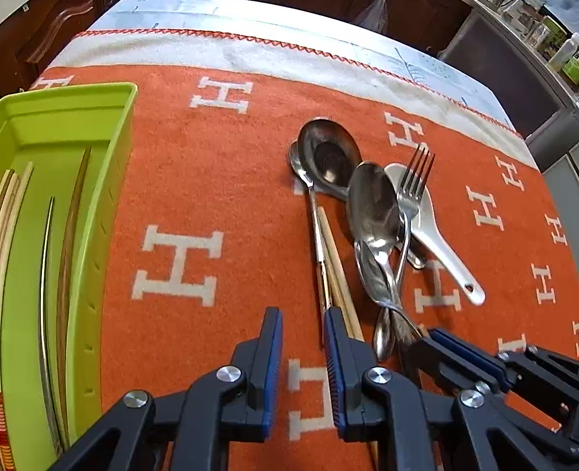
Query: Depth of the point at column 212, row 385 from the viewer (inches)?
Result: approx. 2.9 inches
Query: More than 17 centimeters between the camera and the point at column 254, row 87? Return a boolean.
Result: true
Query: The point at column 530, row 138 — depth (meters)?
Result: approx. 0.615 meters
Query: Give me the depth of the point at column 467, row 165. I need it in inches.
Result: approx. 11.1 inches
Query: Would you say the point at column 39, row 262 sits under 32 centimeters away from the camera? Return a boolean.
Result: true
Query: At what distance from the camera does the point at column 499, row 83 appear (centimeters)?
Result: approx. 70.9 centimeters
